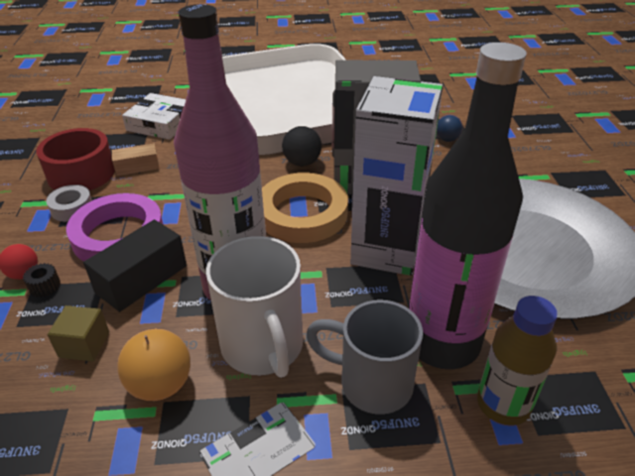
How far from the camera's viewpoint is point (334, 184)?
0.747 metres

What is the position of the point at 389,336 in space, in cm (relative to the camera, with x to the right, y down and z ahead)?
(6.8, 9.4, 54.4)

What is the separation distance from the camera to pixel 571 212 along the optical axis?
722mm

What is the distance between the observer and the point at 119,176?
0.809 meters

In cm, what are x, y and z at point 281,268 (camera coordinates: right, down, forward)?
(-3.5, 3.0, 56.1)

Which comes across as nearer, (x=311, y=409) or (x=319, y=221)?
(x=311, y=409)

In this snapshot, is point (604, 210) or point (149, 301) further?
point (604, 210)

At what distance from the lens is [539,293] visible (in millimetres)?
620

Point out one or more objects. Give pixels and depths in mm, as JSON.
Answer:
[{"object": "ball", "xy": [448, 128], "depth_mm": 843}, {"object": "mug", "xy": [253, 317], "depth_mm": 497}]

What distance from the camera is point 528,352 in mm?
448

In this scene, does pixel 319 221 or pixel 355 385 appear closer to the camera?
pixel 355 385

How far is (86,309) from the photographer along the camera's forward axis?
566mm

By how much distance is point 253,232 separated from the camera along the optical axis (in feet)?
1.864

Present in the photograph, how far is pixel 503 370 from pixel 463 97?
0.625 metres

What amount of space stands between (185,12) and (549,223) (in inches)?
19.66

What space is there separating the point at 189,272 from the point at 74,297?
0.125 meters

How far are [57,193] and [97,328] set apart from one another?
0.263 meters

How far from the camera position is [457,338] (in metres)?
0.524
